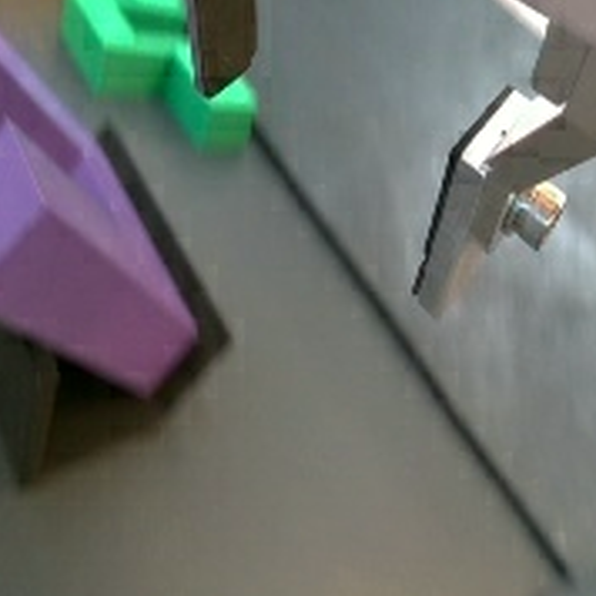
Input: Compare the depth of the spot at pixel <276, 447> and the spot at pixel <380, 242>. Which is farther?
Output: Ranking the spot at pixel <276, 447> and the spot at pixel <380, 242> by depth, the farther comes out as the spot at pixel <380, 242>.
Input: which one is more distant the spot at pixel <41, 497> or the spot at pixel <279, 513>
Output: Checking the spot at pixel <41, 497> against the spot at pixel <279, 513>, the farther from the camera turns out to be the spot at pixel <279, 513>.
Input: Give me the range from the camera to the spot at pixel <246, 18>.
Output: The camera is separated from the spot at pixel <246, 18> by 15.0 centimeters.
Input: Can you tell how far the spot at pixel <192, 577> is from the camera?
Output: Seen from the camera, the spot at pixel <192, 577> lies at a depth of 20.1 centimeters.
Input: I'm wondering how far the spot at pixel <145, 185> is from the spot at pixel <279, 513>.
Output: As the crow flies, the spot at pixel <279, 513> to the spot at pixel <145, 185> is 13.4 centimeters.
